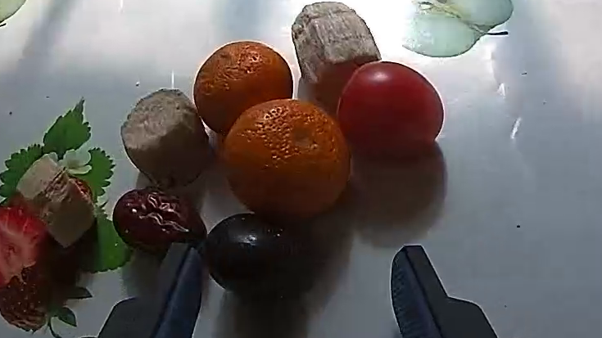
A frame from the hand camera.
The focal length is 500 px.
- Tell me how wide the red tomato located at (391, 109) is. Report lengths in centimeters.
- 3.2 cm
